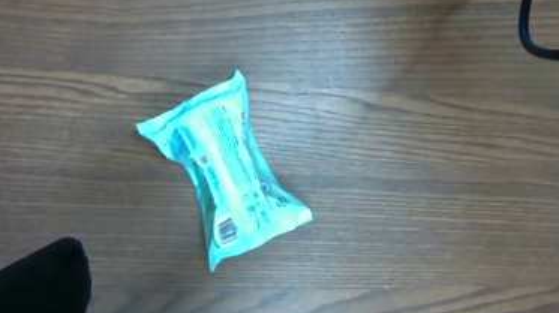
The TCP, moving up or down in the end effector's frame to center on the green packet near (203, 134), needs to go 10.7 centimetres down.
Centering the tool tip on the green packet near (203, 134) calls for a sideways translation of 9.5 centimetres left.
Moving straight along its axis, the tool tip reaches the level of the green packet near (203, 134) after 23.1 centimetres.
